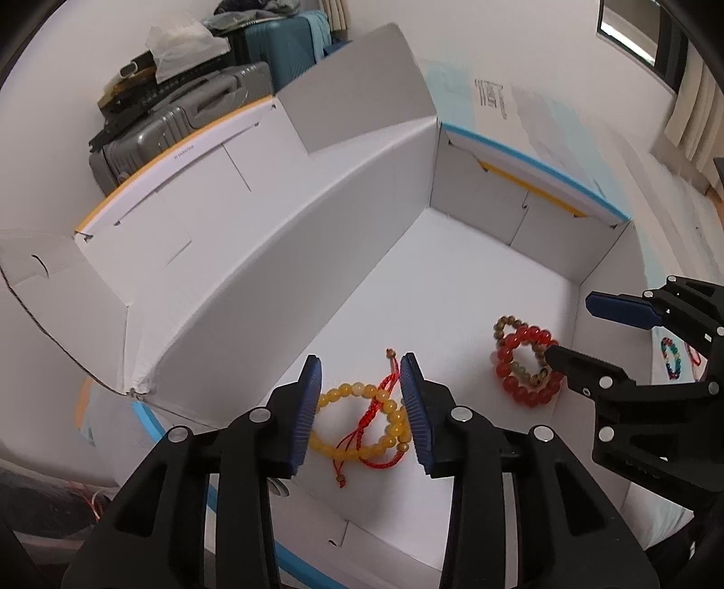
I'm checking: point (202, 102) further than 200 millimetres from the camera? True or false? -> true
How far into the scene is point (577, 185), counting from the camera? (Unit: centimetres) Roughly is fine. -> Point (577, 185) is at a depth of 19 centimetres.
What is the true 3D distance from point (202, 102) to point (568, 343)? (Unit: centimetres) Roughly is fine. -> As the crow flies, point (202, 102) to point (568, 343) is 70 centimetres.
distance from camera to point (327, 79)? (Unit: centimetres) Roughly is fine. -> From the viewpoint of this photo, point (327, 79) is 27 centimetres away.
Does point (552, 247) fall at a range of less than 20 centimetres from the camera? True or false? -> false
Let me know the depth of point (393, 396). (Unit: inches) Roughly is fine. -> From the lens, point (393, 396) is about 8 inches away.
